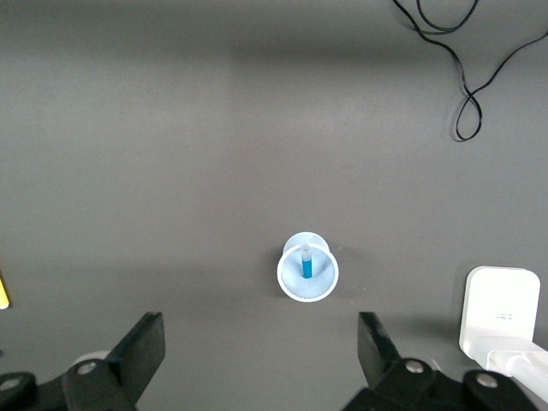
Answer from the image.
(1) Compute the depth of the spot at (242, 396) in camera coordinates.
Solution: ~61.9 centimeters
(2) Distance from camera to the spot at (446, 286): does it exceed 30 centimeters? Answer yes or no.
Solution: Yes
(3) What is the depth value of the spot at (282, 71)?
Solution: ~55.1 centimeters
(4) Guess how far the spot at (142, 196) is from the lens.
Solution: ~58.0 centimeters
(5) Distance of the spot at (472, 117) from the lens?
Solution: ~55.1 centimeters
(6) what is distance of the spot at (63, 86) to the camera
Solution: ~56.2 centimeters
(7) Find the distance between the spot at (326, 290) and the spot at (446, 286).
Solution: ~24.5 centimeters
